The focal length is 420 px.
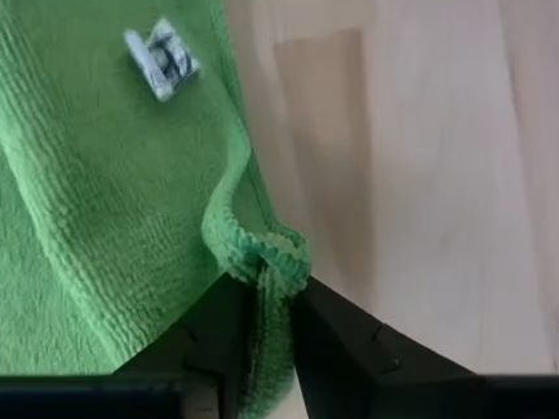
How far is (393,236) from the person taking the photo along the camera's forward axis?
161mm

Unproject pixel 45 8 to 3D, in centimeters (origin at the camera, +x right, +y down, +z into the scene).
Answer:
(-6.9, -5.9, 11.6)

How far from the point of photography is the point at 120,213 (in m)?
0.124

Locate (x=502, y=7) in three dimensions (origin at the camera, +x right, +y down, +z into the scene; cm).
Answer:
(7.9, -7.3, 16.0)

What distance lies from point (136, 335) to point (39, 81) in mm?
80

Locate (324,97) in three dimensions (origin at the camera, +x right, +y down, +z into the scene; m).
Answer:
(0.015, -0.039, 0.150)

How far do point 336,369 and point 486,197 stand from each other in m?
0.121

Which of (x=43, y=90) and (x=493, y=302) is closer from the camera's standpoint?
(x=43, y=90)

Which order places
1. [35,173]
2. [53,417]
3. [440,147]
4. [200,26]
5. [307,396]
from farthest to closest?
[440,147] > [200,26] > [35,173] > [307,396] > [53,417]

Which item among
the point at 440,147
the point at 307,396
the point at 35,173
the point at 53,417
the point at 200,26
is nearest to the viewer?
the point at 53,417

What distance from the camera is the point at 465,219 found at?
0.166 metres

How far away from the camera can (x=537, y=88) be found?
16.6 centimetres

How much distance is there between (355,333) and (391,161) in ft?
0.320

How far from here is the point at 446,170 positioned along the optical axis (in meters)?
0.162

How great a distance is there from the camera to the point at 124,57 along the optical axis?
0.421 feet

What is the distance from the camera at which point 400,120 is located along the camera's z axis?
0.514ft

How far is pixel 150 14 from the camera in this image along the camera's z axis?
132 millimetres

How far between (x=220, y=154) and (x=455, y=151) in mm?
87

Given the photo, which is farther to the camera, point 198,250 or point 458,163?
point 458,163

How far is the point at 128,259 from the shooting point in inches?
4.84

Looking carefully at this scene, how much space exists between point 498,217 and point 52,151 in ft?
0.523

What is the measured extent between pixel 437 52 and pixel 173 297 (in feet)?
0.411
